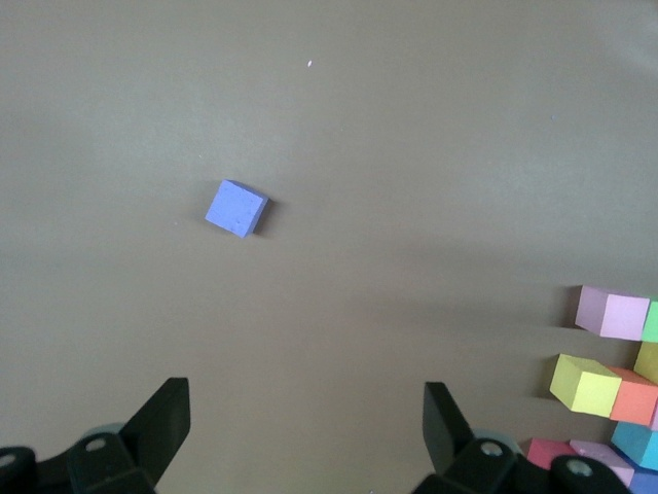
**depth from camera for the purple block at column 235, row 208
(in cm) Just the number.**
53.8

**For this image, determine the depth of the surface at column 56, row 382. (in cm) Just the number.**
63.8

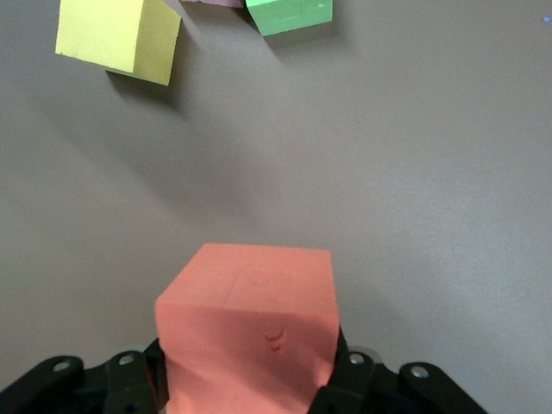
**depth from camera for the surface at column 282, row 87
(in cm) Just the number.**
29.4

**For this image, determine the depth of the salmon-red block at column 250, row 332. (in cm) Just the number.**
11.0

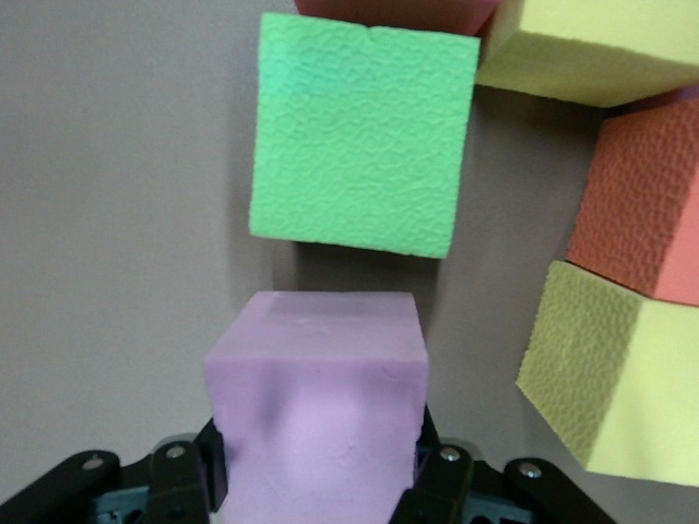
**depth from camera for the surface at column 609, row 203
(in cm) Just the number.**
15.9

**For this image, determine the depth of the surface at column 346, row 501. (in cm) Just the number.**
12.7

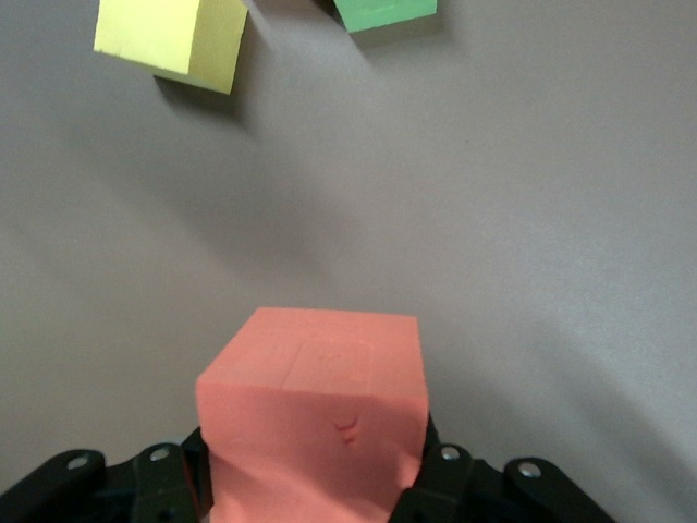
**depth from camera for the surface at column 94, row 166
(in cm) Just the number.**
33.4

**For this image, determine the depth of the surface at column 62, row 462. (in cm) Just the number.**
10.5

